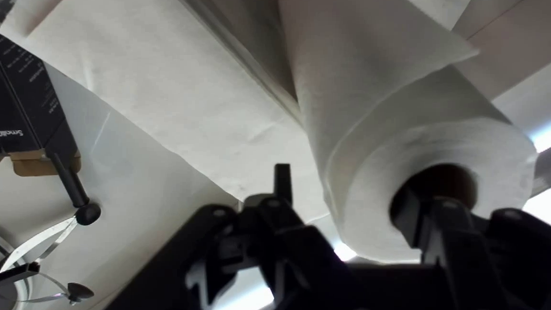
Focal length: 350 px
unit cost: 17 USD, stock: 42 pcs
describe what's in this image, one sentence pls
A black gripper is at a roll of white paper towel with a sheet partly unrolled, and a black box and some shiny metal items sit on a pale surface at the left.
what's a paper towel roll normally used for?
Wiping up spills and drying hands or surfaces.
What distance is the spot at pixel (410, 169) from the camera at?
around 144 millimeters
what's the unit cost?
17 USD
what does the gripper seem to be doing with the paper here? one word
Unrolling
